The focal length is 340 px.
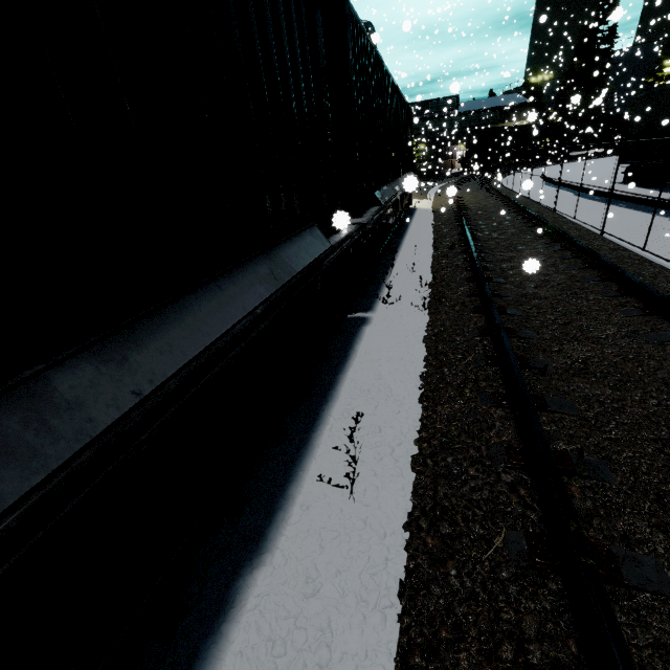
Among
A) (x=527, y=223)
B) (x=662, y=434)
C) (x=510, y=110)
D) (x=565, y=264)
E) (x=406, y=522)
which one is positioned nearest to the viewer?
(x=406, y=522)

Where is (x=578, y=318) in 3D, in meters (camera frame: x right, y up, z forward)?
(3.32, 0.22, 4.57)

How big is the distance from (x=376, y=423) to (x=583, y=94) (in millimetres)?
70352

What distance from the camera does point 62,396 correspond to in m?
1.10

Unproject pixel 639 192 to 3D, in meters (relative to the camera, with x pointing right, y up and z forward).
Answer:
(12.26, 5.76, 13.51)

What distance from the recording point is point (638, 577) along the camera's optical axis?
1816mm

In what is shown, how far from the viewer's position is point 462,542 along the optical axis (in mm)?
2135

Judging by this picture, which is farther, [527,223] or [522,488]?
[527,223]

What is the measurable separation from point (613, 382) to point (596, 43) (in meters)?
69.0

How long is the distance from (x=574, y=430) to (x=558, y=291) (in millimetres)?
3468

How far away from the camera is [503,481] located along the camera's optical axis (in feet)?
8.02

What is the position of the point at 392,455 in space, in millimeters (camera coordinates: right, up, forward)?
(486, -1031, 2855)

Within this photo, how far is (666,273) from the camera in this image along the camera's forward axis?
5844 mm

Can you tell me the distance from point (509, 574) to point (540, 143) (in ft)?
173

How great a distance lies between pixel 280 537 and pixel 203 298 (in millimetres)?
1632

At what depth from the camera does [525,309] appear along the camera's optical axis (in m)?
5.00

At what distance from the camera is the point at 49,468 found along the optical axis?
99cm

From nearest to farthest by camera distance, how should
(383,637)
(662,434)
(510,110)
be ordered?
(383,637)
(662,434)
(510,110)

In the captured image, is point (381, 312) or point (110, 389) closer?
point (110, 389)

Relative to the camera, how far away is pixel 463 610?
5.97 feet

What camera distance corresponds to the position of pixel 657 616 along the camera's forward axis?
169 centimetres

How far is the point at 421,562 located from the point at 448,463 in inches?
32.3
